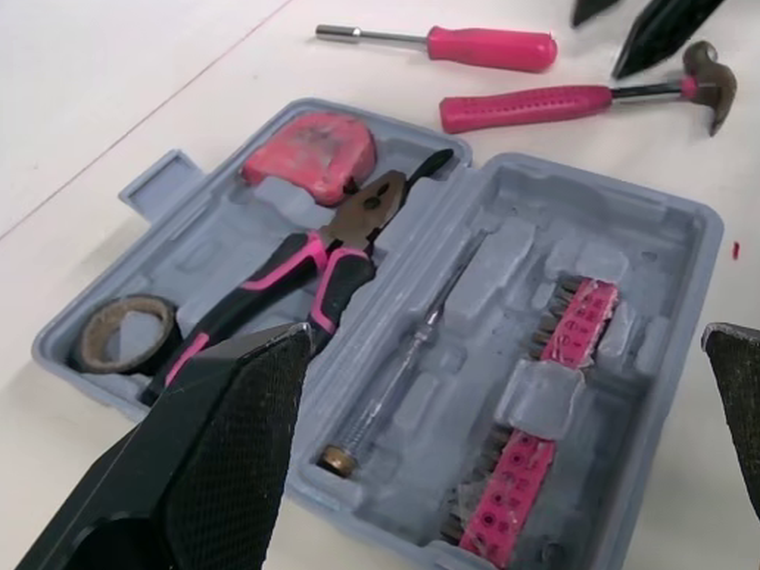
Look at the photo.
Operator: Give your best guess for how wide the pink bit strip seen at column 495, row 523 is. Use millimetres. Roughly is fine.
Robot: 17 mm
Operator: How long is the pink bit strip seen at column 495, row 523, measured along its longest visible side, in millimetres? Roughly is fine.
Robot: 44 mm
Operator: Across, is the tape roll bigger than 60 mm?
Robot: No
